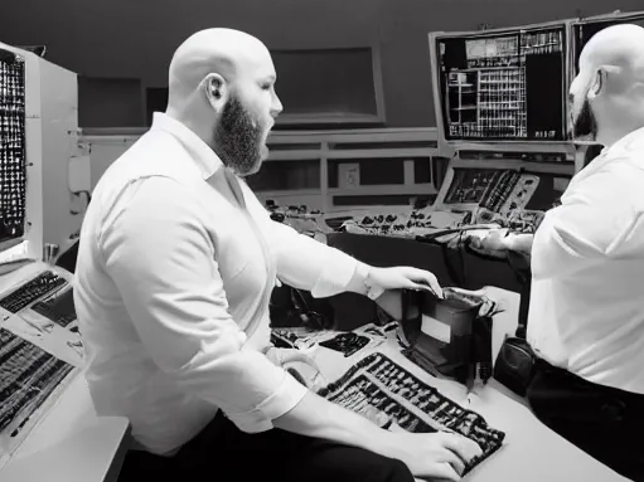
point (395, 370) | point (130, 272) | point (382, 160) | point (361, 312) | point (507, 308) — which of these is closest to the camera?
point (130, 272)

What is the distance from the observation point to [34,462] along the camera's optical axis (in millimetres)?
897

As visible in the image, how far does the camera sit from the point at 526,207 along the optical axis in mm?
2949

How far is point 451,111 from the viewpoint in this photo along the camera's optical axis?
321 cm

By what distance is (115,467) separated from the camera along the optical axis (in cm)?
92

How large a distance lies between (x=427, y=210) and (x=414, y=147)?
0.50m

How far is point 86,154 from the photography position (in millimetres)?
2762

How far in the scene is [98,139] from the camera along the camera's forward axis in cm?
320

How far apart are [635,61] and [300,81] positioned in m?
2.88

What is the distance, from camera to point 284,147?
3.90m

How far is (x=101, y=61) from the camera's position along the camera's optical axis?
3.92 m

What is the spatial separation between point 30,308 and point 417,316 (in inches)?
43.5

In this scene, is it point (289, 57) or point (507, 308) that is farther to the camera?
point (289, 57)

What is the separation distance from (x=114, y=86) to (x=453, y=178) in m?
2.29

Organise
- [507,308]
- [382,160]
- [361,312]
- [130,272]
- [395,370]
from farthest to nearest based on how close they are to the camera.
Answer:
[382,160]
[361,312]
[507,308]
[395,370]
[130,272]

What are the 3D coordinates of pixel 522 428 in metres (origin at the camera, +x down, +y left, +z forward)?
(0.35, -0.37, 1.16)

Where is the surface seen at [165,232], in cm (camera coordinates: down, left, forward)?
(-1, 23, 93)

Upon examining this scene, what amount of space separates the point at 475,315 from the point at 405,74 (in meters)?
2.95

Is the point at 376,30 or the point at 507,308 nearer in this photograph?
the point at 507,308

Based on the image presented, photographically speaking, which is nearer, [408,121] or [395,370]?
[395,370]

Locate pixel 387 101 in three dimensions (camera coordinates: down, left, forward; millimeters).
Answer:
(-918, -431, 4080)

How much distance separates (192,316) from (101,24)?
3376 mm

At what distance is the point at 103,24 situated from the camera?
3762mm
